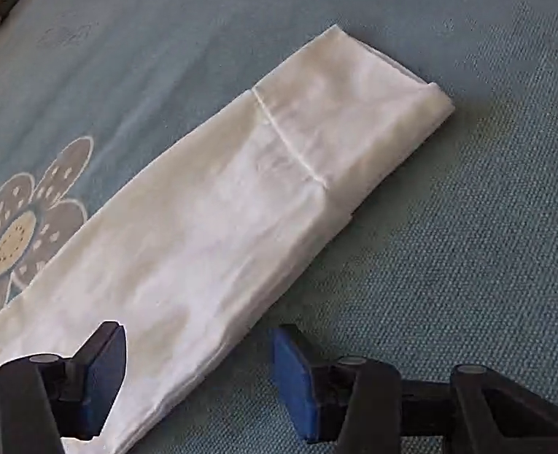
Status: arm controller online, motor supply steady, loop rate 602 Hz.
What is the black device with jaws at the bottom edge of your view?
Gripper
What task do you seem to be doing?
Folding or handling a white cloth
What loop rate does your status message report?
The reported loop rate is 602 Hz.
Work out how far the spot at (454,143) is from the spot at (549,148). (Unit: centimeters) Reply in plain English.
Straight-line distance, the spot at (454,143) to the spot at (549,148): 3.3cm.
How much more depth does the spot at (336,317) have than the spot at (505,297), in centimeters? Reply in plain English.
Relative to the spot at (505,297), the spot at (336,317) is further back by 2.5cm.
What is the depth value of the spot at (549,148), in centimeters? Reply in plain English.
The spot at (549,148) appears at a camera distance of 15.1cm.
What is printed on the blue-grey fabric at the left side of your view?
A flower with dotted petals
